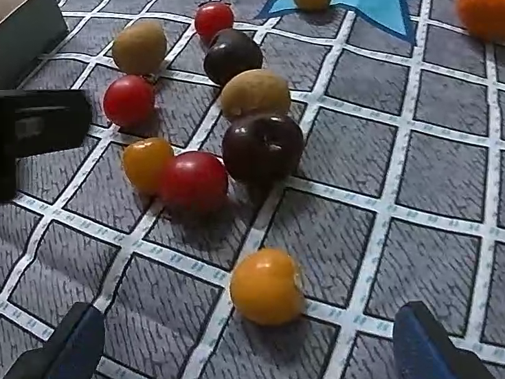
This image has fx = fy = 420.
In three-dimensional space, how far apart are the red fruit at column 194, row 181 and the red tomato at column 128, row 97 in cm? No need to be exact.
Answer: Measured in 3D, the distance from the red fruit at column 194, row 181 to the red tomato at column 128, row 97 is 6 cm.
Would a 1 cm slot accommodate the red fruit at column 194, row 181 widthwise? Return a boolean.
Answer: False
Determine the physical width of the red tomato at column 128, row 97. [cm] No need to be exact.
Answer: Measured across, the red tomato at column 128, row 97 comes to 2 cm.
